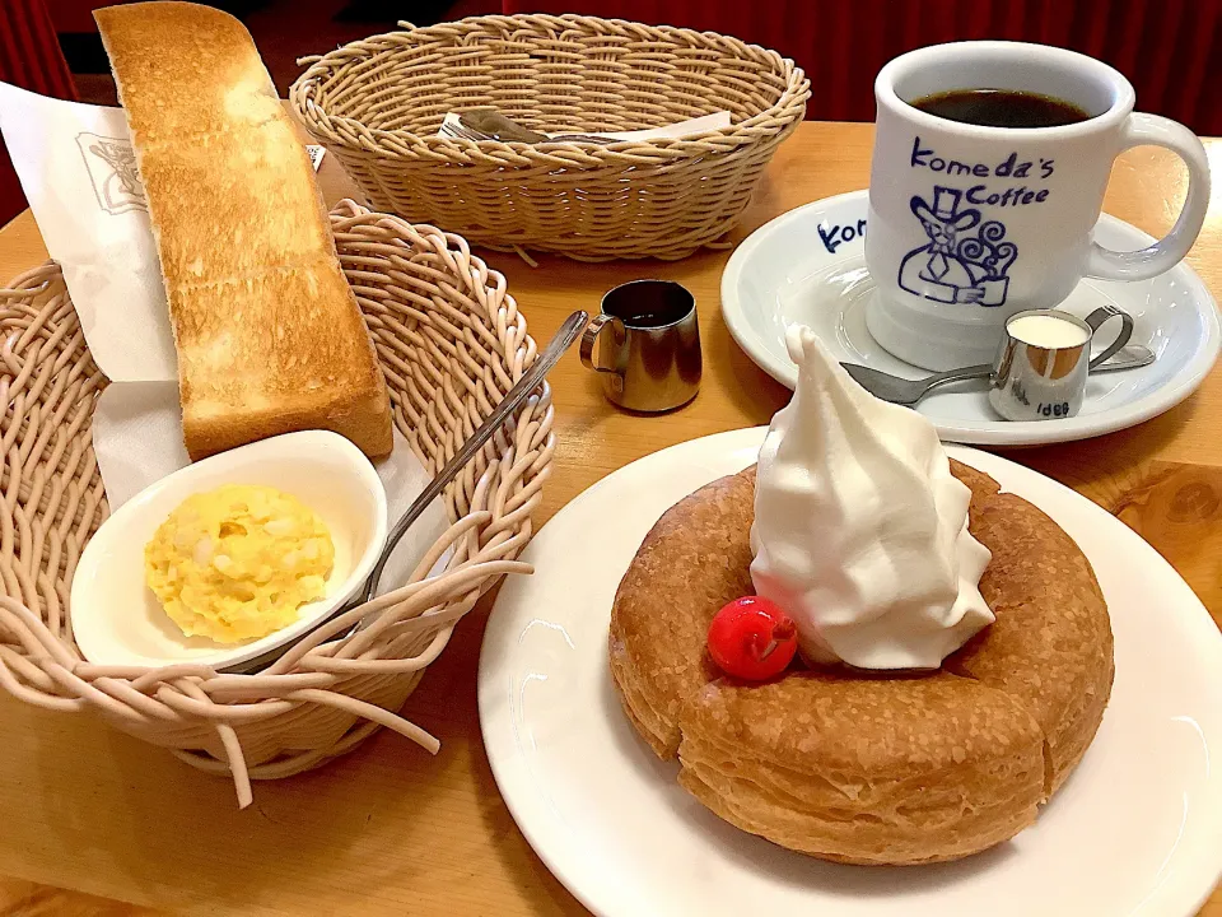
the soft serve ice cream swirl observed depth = 34.0cm
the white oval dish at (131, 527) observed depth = 39.9cm
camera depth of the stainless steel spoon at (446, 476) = 39.0cm
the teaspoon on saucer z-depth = 45.6cm
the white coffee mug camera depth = 43.5cm
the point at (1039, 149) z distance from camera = 42.5cm
